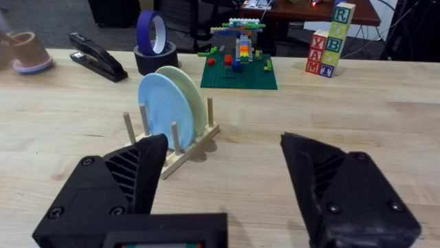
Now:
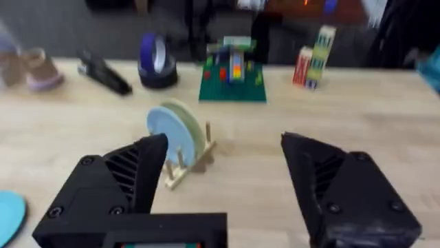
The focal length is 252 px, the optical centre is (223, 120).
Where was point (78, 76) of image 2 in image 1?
[70, 62]
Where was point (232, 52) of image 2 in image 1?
[239, 33]
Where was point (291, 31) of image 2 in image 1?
[297, 42]
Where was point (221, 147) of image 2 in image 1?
[224, 133]
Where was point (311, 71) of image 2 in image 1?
[327, 55]
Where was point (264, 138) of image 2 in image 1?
[275, 124]
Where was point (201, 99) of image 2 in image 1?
[203, 86]
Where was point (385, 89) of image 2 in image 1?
[410, 78]
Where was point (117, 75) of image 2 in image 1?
[110, 58]
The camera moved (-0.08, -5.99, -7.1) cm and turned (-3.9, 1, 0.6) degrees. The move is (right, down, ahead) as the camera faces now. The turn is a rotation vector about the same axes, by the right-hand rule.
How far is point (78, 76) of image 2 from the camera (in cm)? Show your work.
Same point in image 1: (70, 62)
Lens distortion: small
Corrected for the turn = (70, 62) rotated by (3.9, -1, -0.6) degrees = (60, 45)
Shift in y = 45 - 76 = -31 px
Pixels from centre = 45 - 120 = -75 px
Depth = (focal length * move down - pixels from centre * move ahead) / shift = (252 * (-5.99) - (-75) * (-7.1)) / (-31) = (-1509.48 - 532.5) / (-31) = -2041.98 / (-31) = 65.9 cm
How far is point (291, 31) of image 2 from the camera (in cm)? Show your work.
Same point in image 1: (297, 42)
Lens distortion: small
Corrected for the turn = (297, 42) rotated by (3.9, -1, -0.6) degrees = (293, 22)
Shift in y = 22 - 31 = -9 px, too small to triangulate
Depth by eye ~ 255.3 cm
